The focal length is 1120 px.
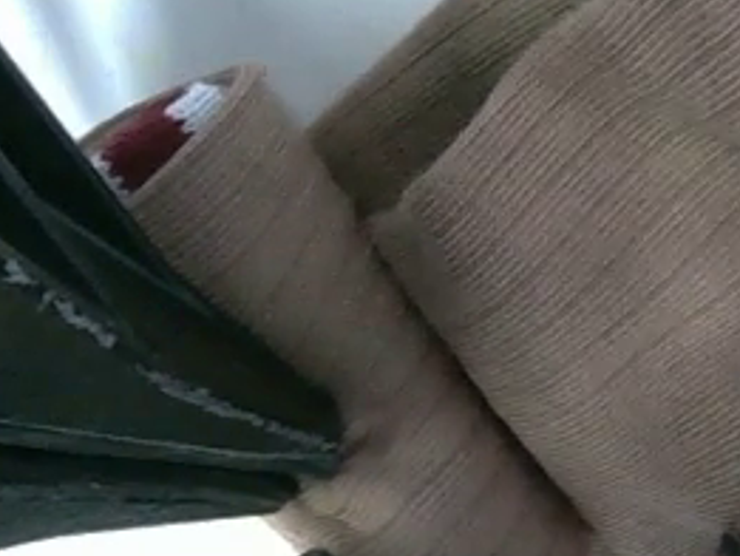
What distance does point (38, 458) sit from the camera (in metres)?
0.105

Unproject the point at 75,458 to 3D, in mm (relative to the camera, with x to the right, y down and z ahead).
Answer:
(-27, 17, 108)

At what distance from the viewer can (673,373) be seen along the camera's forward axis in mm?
129

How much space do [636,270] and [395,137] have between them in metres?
0.035

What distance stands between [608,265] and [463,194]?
0.060ft

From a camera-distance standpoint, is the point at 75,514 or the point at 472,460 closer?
the point at 75,514

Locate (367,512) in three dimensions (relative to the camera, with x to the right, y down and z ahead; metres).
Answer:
(0.000, 0.029, 0.140)

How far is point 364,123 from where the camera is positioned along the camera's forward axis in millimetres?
144

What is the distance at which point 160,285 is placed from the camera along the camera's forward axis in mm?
130

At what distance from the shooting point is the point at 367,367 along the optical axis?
140 millimetres

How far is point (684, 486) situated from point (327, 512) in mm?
45

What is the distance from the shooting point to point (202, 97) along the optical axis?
14.1 centimetres

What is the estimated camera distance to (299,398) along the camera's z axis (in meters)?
0.133

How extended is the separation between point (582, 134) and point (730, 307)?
0.026 meters

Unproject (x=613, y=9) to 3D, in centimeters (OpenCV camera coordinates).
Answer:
(2.5, -2.7, 11.7)

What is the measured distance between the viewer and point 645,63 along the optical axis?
0.117 metres

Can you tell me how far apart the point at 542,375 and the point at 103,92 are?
8.4 cm

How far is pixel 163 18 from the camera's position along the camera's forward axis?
168 mm

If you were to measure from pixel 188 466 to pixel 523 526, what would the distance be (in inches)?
1.76

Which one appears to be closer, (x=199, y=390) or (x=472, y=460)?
(x=199, y=390)
